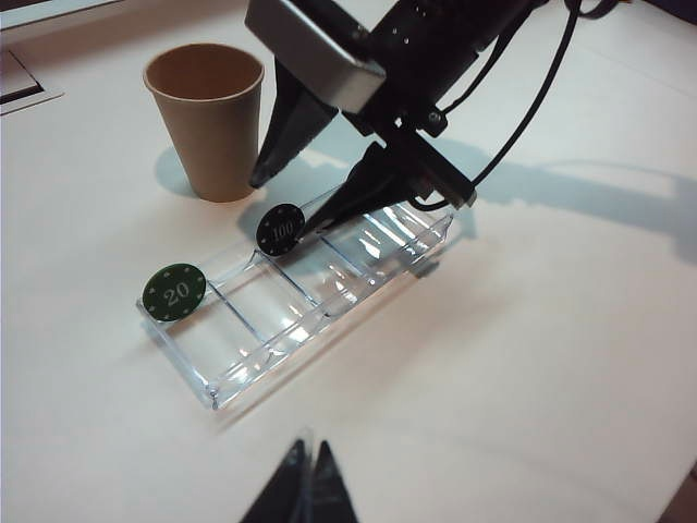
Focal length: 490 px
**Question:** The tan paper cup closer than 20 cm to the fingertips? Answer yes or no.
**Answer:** No

